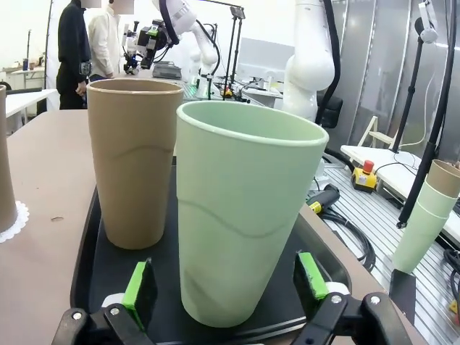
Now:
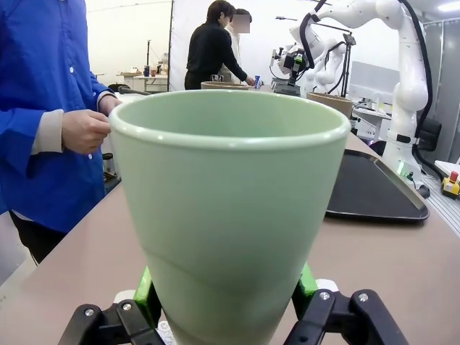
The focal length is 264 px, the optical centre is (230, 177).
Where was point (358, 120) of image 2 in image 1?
[248, 102]
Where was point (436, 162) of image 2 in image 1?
[342, 148]
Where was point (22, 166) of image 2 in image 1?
out of view
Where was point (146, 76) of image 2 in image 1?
[25, 70]
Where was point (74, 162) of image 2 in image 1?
out of view
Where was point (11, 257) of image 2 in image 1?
out of view
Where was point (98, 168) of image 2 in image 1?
out of view
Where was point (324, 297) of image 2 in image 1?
on the gripper
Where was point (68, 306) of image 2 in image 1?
out of view
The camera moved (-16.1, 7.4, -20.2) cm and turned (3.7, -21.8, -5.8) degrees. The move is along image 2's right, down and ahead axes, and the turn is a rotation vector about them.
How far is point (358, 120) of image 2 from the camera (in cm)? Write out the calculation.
Match in image 1: (248, 102)
Lens distortion: too large to triangulate
Depth: about 210.8 cm
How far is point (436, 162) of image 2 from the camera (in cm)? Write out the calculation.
Match in image 1: (342, 148)
Lens distortion: too large to triangulate
Depth: about 97.3 cm
